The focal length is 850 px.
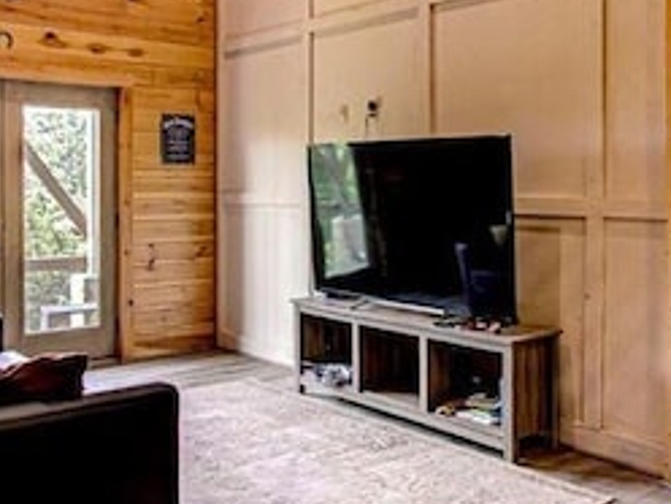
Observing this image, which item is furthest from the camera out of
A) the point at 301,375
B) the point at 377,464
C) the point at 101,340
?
the point at 101,340

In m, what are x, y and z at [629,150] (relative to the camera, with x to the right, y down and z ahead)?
(1.37, -0.47, 3.93)

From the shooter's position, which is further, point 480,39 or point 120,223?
point 120,223

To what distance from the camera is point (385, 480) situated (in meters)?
3.80

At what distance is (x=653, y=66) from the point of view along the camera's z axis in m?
3.81

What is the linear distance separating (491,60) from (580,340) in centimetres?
155

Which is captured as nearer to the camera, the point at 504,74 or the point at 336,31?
the point at 504,74

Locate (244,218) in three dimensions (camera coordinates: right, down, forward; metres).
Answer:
(-0.69, -0.26, 6.66)

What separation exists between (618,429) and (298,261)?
2736mm

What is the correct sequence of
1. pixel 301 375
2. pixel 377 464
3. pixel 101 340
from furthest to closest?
pixel 101 340 → pixel 301 375 → pixel 377 464

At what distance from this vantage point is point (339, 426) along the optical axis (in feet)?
15.2

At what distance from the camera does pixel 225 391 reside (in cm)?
544

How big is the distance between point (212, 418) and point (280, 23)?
2.92m

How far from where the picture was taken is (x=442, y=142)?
14.7 ft

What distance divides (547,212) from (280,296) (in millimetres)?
2530

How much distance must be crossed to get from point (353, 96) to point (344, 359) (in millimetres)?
1683

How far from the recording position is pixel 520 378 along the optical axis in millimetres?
4064

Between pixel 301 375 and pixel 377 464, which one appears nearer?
pixel 377 464

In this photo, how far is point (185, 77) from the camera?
265 inches

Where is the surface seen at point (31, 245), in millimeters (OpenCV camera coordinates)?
(-2127, -49, 6090)

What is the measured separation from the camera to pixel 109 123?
644 centimetres

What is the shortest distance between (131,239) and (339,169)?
2.10 meters

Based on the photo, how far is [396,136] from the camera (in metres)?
5.16
